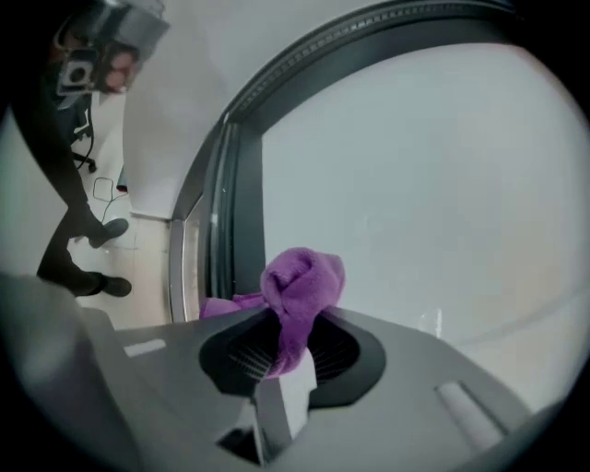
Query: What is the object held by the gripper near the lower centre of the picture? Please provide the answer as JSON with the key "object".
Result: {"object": "cloth"}
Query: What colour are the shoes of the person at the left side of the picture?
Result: Black
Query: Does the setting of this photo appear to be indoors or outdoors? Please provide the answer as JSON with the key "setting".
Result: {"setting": "indoors"}
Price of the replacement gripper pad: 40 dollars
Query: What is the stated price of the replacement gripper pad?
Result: 40 dollars
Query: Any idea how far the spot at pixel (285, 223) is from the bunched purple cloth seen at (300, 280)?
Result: 13.3 cm
